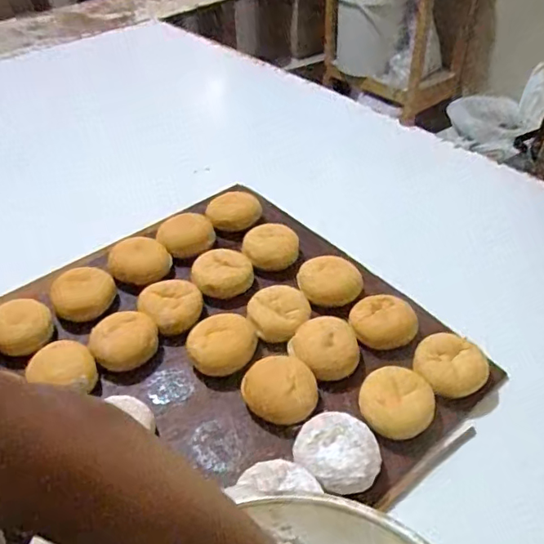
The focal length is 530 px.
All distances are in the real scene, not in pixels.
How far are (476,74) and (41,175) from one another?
75.34 inches

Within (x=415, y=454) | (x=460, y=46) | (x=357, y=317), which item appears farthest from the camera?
(x=460, y=46)

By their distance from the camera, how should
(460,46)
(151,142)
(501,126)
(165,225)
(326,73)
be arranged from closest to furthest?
(165,225), (151,142), (501,126), (460,46), (326,73)

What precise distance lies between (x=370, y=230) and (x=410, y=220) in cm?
10.0

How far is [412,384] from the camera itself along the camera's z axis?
2.055 ft

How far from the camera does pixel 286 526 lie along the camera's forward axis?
13.71 inches

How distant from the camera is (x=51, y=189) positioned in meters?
1.539

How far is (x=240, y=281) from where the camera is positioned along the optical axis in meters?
0.780

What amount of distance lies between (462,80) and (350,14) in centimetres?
59.5

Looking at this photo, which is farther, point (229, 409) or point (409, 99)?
point (409, 99)

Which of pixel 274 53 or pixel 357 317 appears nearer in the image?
pixel 357 317

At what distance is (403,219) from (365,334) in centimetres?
55.4

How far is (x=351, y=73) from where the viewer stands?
2.469 metres

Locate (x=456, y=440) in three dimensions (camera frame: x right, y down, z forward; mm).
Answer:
(210, 193, 606)

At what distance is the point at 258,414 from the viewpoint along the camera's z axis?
62.0 centimetres

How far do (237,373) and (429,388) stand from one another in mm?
234

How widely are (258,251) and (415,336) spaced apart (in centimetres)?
27.2

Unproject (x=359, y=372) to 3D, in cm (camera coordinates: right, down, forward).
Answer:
(11.0, 12.6, 66.7)

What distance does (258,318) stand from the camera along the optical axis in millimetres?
727

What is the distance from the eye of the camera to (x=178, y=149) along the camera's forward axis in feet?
5.681

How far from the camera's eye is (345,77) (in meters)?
2.496

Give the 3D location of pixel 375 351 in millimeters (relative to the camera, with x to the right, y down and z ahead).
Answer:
(136, 105, 698)
